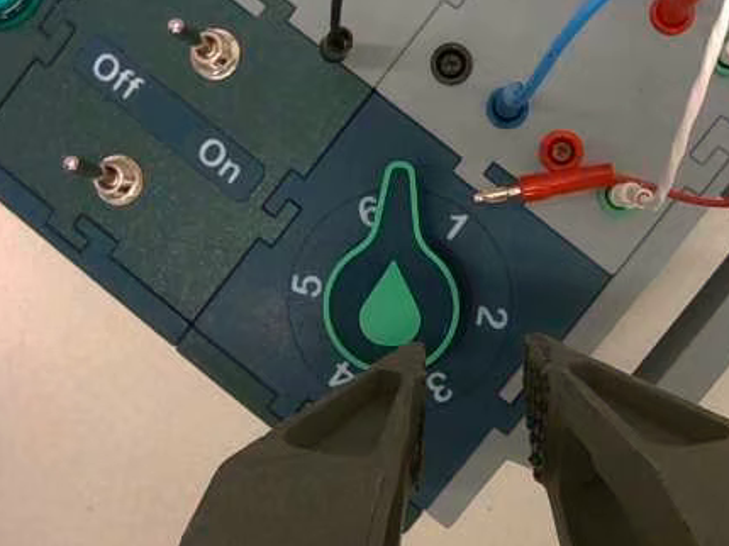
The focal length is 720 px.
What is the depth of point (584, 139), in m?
0.23
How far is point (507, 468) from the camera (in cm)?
32.4
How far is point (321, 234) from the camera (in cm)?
23.9
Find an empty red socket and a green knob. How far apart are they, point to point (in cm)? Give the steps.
Empty red socket: pixel (558, 146), depth ≈ 23.2 cm
Green knob: pixel (394, 290), depth ≈ 21.7 cm
Offset across the image ≈ 6.9 cm
Depth offset = 23.2 - 21.7 = 1.5 cm
Distance = √(offset across the image² + depth offset²) = √(6.9² + 1.5²) = 7.1 cm
